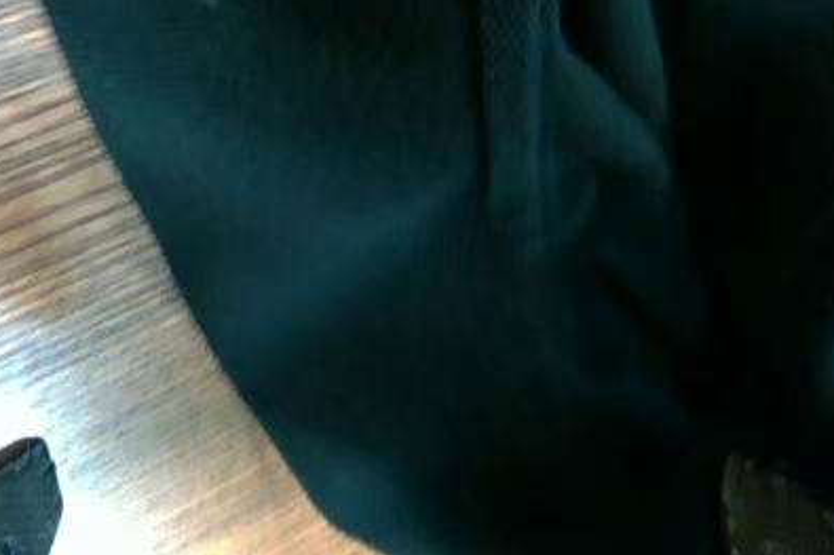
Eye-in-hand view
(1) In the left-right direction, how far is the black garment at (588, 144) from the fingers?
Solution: Looks like 3.8 cm to the right.
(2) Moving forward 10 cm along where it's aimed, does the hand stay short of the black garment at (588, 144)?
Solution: No.
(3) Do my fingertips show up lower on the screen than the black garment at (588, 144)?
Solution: Yes.
